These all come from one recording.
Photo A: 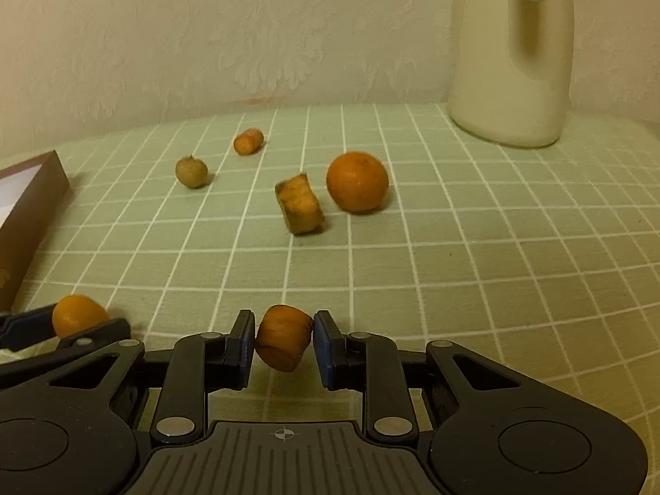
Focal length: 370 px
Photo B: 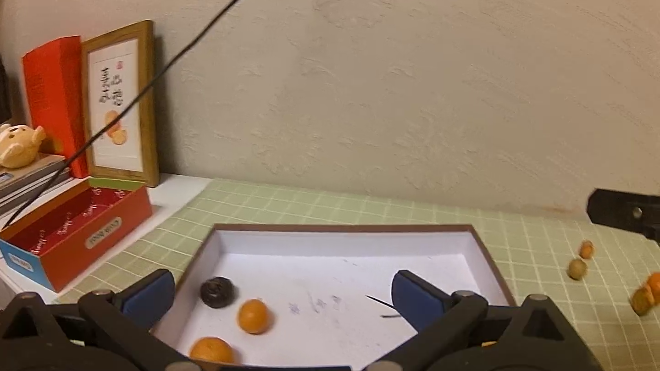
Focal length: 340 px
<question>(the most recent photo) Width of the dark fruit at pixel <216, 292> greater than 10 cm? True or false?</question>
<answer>False.</answer>
